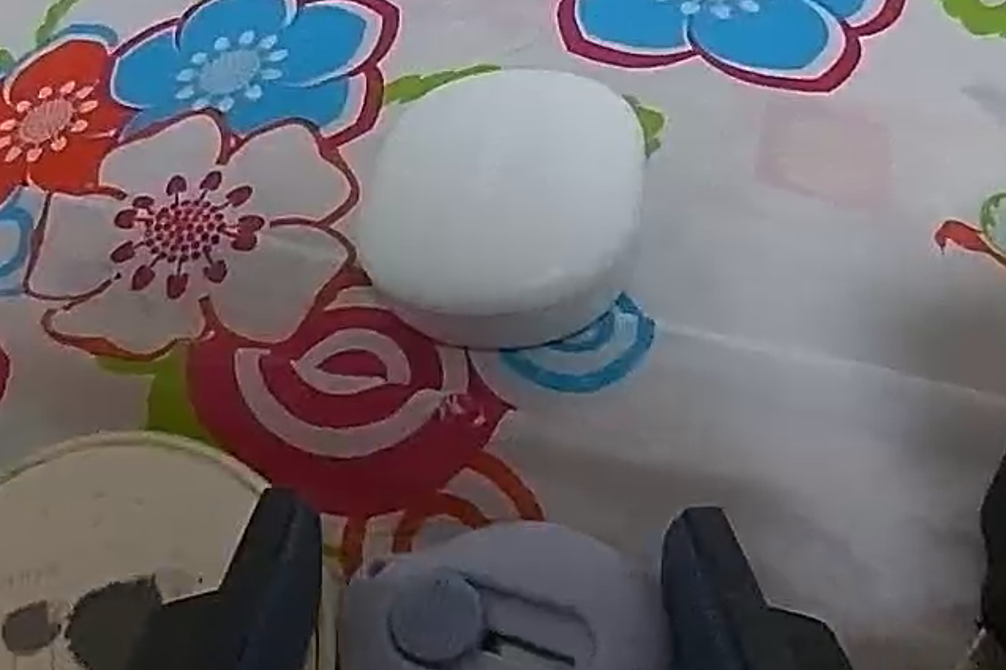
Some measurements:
Q: Would the cream round tin at pixel (73, 617) be cut away before the middle if you cropped the photo bit by bit from its left side?
A: Yes.
Q: If the cream round tin at pixel (73, 617) slid sideways at a constant speed, which way, left or right, would get it out of the photo later?
A: Right.
